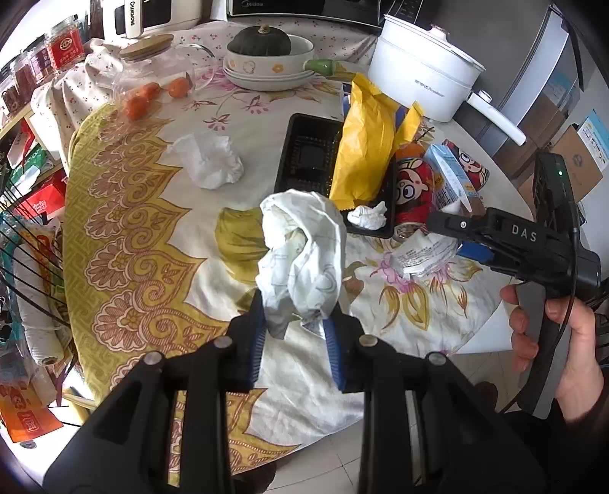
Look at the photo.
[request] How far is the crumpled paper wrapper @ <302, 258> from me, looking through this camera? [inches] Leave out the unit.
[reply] 3.8
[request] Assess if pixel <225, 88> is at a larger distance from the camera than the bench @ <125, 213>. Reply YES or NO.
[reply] YES
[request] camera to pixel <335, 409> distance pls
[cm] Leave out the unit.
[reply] 15.1
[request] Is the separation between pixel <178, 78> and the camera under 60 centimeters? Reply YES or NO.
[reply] YES
